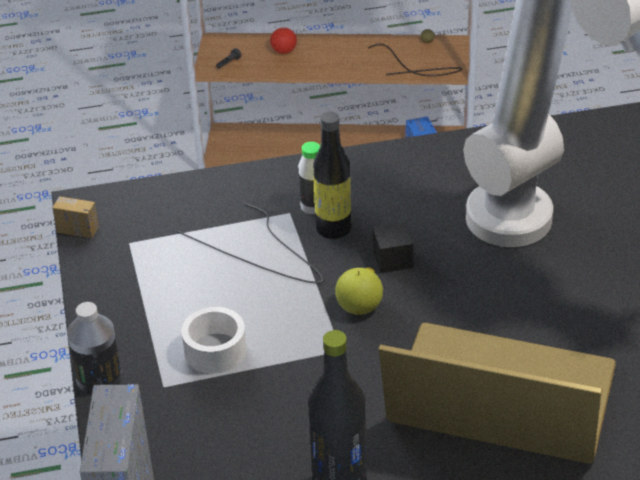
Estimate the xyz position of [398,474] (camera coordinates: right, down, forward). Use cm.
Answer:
(11.1, 33.2, 210.2)

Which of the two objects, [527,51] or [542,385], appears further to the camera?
[527,51]

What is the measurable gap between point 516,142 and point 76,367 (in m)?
0.765

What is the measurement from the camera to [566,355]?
7.381 ft

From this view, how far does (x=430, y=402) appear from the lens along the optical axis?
82.53 inches

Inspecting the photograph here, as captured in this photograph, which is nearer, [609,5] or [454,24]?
[609,5]

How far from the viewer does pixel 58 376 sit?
11.547 feet

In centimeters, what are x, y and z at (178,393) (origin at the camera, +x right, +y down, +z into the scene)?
(-21.3, 23.1, 223.3)

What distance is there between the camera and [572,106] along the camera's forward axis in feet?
13.973

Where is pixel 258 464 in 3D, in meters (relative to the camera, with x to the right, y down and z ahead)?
(-0.088, 0.321, 2.124)

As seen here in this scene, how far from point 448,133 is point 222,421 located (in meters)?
0.781

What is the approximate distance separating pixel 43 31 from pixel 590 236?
2.618m

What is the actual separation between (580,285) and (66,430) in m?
1.463

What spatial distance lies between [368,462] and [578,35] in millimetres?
2685

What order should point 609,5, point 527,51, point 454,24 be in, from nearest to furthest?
point 609,5 → point 527,51 → point 454,24

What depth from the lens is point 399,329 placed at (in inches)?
91.34

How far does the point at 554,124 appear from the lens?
7.822 ft

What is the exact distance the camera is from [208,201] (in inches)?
101.19

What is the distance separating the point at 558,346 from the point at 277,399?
1.446ft

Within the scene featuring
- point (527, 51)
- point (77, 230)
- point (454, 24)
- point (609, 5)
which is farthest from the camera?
point (454, 24)

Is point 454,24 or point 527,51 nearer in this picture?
point 527,51

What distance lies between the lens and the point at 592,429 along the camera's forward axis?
2.027 meters

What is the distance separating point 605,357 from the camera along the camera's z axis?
2.244m
